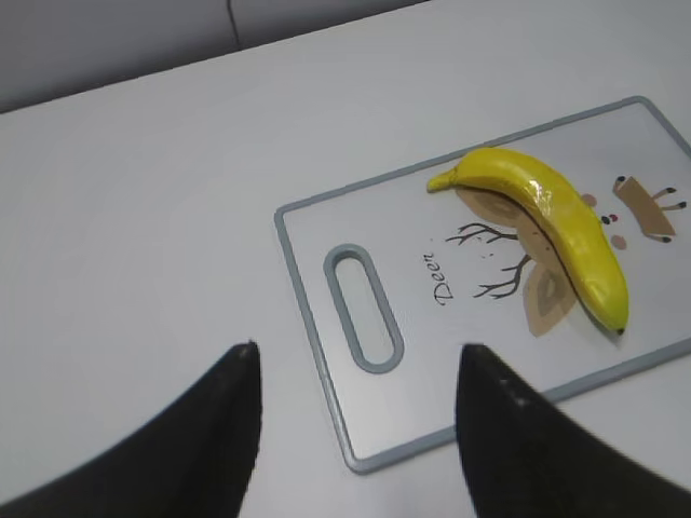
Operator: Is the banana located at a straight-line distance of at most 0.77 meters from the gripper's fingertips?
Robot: yes
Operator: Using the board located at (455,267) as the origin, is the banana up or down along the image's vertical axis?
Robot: up
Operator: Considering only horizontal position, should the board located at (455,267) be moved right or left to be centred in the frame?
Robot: left
